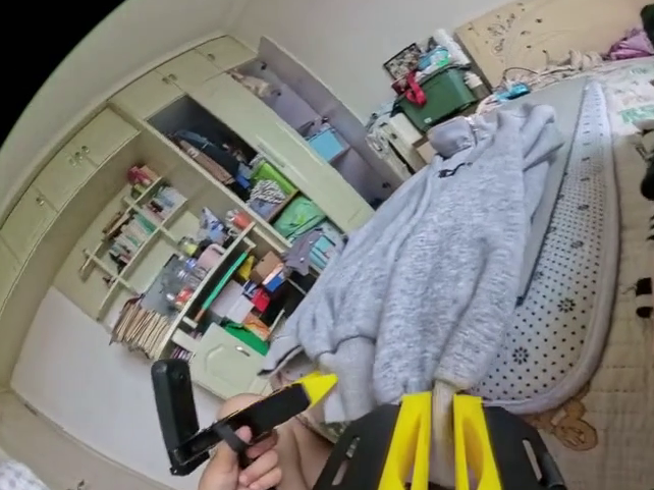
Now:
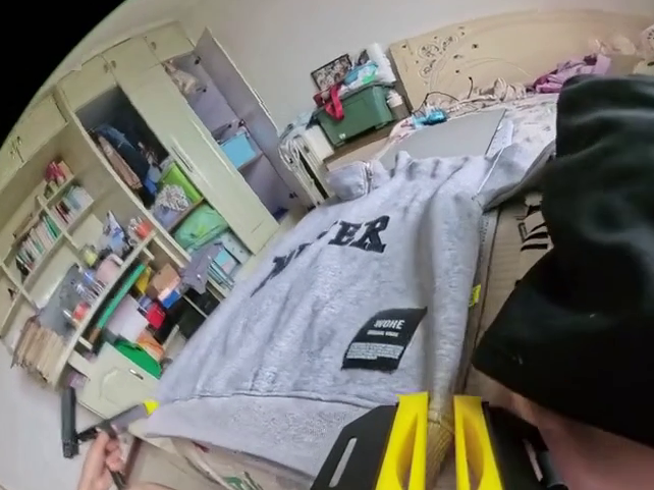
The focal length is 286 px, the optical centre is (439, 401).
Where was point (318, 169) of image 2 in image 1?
[408, 154]
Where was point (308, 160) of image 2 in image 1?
[397, 146]
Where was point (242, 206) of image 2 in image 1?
[338, 196]
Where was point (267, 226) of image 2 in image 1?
[364, 214]
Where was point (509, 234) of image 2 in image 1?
[627, 158]
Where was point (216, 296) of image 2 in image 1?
[319, 280]
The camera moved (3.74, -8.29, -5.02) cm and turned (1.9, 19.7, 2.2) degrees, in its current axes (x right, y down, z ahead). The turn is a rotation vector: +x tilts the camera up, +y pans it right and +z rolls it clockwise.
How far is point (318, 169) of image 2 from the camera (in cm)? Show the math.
Same point in image 1: (408, 154)
Lens distortion: too large to triangulate
Depth by eye ≈ 193.1 cm
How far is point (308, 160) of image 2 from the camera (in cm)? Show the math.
Same point in image 1: (397, 146)
Lens distortion: too large to triangulate
Depth by eye ≈ 184.0 cm
